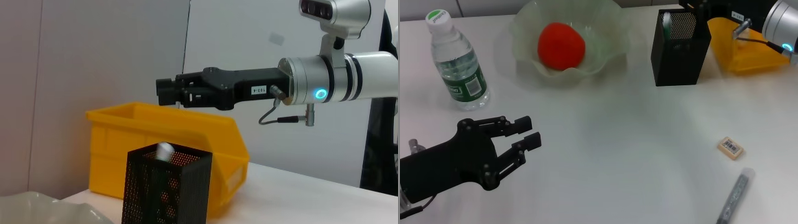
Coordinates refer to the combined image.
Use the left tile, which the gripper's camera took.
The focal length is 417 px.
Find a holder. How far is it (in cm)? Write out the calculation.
Position in the image: (165, 198)
Endpoints: (124, 188), (208, 196)
Size in the image = √((208 - 124)² + (196 - 188)²) = 84 px
Actual size ≈ 9.6 cm
Distance = focal length · actual size / size in the image = 417 · 9.6 / 84 = 47.7 cm
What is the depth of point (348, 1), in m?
0.48
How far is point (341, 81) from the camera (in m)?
0.53
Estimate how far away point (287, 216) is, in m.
0.60
